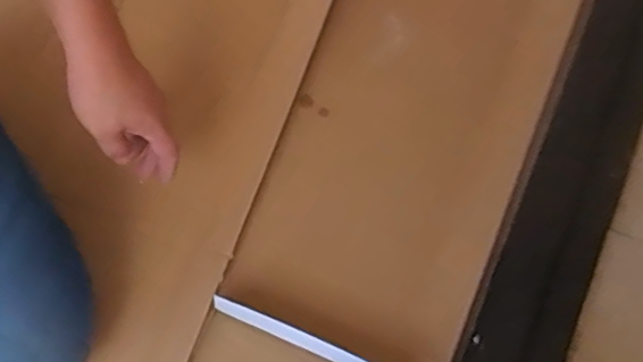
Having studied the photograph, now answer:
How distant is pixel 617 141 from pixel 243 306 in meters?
0.731

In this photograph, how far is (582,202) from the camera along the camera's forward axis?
115.3 centimetres

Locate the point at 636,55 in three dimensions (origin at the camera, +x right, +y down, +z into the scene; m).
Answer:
(0.468, -0.187, 1.015)

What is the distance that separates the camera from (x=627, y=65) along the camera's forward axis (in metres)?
1.028

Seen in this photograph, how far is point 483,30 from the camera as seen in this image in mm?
951

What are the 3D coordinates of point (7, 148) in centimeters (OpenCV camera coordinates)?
(-25.9, -2.7, 51.1)

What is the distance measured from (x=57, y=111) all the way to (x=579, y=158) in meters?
0.851

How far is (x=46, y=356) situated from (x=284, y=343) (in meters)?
0.240

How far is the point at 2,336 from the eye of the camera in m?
0.496

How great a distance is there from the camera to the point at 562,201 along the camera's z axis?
1203 millimetres

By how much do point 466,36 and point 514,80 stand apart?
0.095 metres

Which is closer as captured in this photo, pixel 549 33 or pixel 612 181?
pixel 549 33

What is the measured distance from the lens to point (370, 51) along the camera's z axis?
3.313 ft

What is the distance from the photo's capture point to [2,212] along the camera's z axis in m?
0.487

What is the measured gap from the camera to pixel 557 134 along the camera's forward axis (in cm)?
116.5

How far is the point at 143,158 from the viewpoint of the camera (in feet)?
1.984

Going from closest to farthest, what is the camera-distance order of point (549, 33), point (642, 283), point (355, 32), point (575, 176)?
point (642, 283) < point (549, 33) < point (355, 32) < point (575, 176)

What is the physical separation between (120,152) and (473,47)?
58.2cm

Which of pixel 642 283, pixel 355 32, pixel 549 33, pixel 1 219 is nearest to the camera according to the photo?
pixel 1 219

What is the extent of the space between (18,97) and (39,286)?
372 millimetres

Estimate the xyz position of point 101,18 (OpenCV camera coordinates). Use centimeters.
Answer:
(-17.4, -12.8, 50.1)

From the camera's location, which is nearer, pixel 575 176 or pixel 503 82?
pixel 503 82
